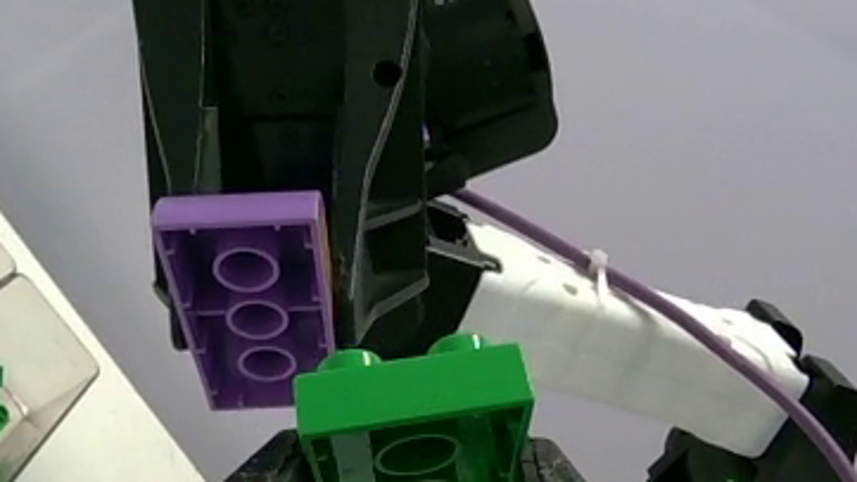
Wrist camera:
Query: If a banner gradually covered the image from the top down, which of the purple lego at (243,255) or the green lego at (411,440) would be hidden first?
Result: The purple lego
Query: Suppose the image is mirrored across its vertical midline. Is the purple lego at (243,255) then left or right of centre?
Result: Right
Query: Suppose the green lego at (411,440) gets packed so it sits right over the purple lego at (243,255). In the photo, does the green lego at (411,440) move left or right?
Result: Left
